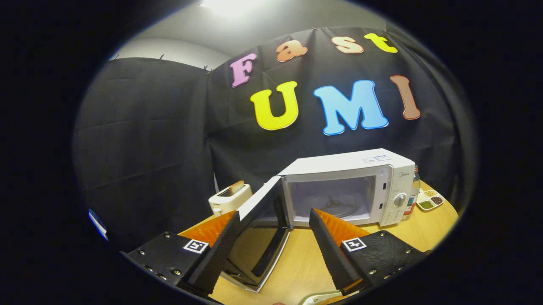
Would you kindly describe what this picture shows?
A two-fingered gripper reaches towards an open white microwave on a wooden table, with colourful letters on a black curtain behind it.
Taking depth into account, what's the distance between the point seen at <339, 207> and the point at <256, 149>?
Approximately 60.3cm.
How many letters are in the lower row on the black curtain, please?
Three letters
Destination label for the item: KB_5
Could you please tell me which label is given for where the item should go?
KB_5
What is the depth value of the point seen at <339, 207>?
45.5cm from the camera.
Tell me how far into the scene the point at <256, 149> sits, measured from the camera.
Somewhere near 85.2cm.
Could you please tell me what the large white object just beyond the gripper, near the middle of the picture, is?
It is a microwave oven with its door open.
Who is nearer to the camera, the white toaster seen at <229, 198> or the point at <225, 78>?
the white toaster seen at <229, 198>
